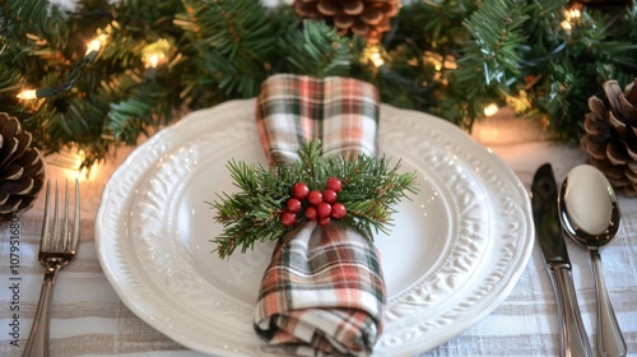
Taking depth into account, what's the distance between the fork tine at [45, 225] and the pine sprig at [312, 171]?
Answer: about 17.3 centimeters
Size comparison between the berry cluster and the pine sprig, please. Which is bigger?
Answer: the pine sprig
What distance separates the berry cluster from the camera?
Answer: about 63.6 centimeters
